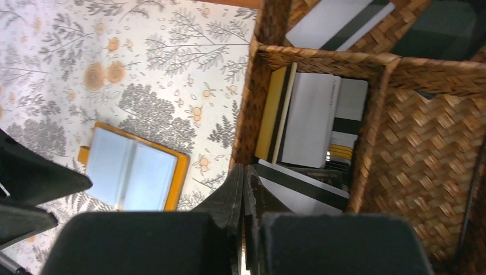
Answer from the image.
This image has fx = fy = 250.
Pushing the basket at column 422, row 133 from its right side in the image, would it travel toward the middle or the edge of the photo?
the middle
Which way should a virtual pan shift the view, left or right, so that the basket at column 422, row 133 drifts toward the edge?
left
